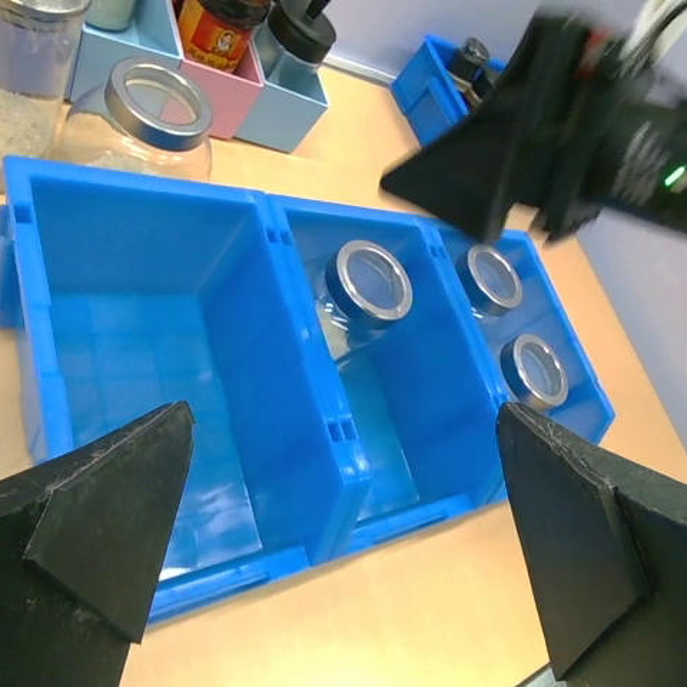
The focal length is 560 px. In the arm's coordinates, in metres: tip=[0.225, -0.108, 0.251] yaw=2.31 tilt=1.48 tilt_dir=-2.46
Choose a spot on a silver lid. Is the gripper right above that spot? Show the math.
Silver lid: pixel (143, 125)
Going straight down, the gripper lands at: (120, 574)
Gap right in the image ~ -0.066 m, ignoring height (the point only appears right of the landing spot because of the viewpoint)
Gap up in the image ~ 0.248 m
Image right, in the arm's axes = (cos(yaw), sin(yaw)) = (cos(2.31), sin(2.31)) = (-0.674, 0.739)
Image up, in the arm's axes = (-sin(yaw), cos(yaw)) = (-0.739, -0.674)
Move = gap right * image right + gap up * image up = -0.066 * (-0.674, 0.739) + 0.248 * (-0.739, -0.674) = (-0.139, -0.216) m
Target = tip + move = (0.225, -0.108) + (-0.139, -0.216) = (0.086, -0.324) m
Distance to move = sqrt((-0.139)**2 + (-0.216)**2) = 0.257 m
Lined up (within 0.02 m)? 0.257 >= 0.02, so no
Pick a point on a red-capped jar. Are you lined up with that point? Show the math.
Red-capped jar: pixel (216, 27)
Going straight down, the gripper lands at: (120, 574)
Gap right in the image ~ -0.039 m, ignoring height (the point only appears right of the landing spot because of the viewpoint)
Gap up in the image ~ 0.405 m
Image right, in the arm's axes = (cos(yaw), sin(yaw)) = (cos(2.31), sin(2.31)) = (-0.674, 0.739)
Image up, in the arm's axes = (-sin(yaw), cos(yaw)) = (-0.739, -0.674)
Move = gap right * image right + gap up * image up = -0.039 * (-0.674, 0.739) + 0.405 * (-0.739, -0.674) = (-0.273, -0.302) m
Target = tip + move = (0.225, -0.108) + (-0.273, -0.302) = (-0.048, -0.410) m
Distance to move = sqrt((-0.273)**2 + (-0.302)**2) = 0.407 m
Lined up (within 0.02 m)? 0.407 >= 0.02, so no
